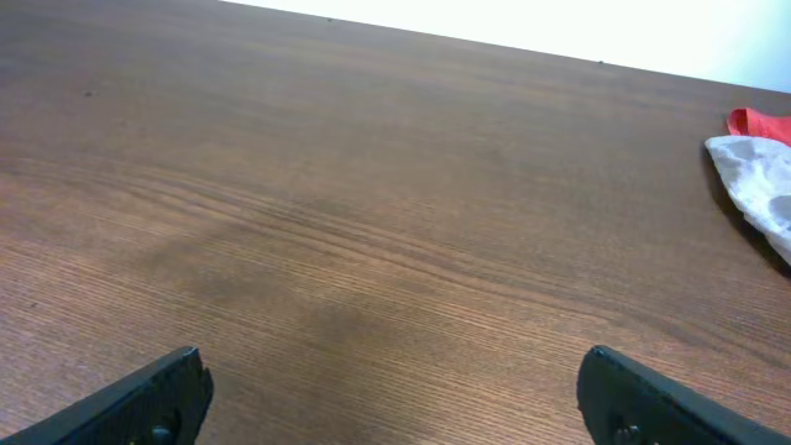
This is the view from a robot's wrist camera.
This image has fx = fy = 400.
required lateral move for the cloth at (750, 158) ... Right.
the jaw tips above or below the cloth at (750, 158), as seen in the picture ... Below.
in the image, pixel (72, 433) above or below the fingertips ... Below.
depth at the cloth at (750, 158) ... 34 centimetres.
